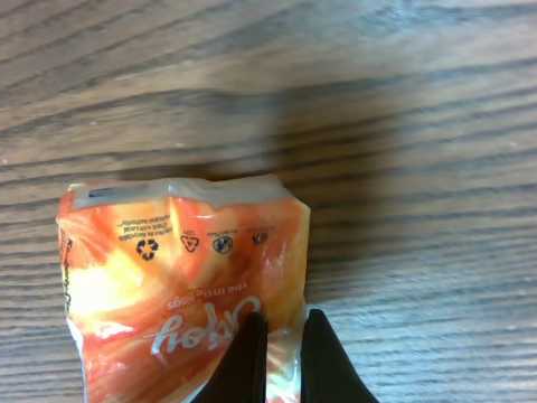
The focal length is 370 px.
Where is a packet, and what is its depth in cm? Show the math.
Pixel: (184, 247)
Endpoints: (65, 289), (303, 289)
Apparent size = 303 - 65 = 238 px
Physical size ~ 5.9 cm
Depth = focal length * physical size / apparent size = 370 * 5.9 / 238 = 9.2 cm
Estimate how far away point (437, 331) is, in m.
0.103
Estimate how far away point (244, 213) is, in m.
0.085
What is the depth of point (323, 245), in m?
0.102
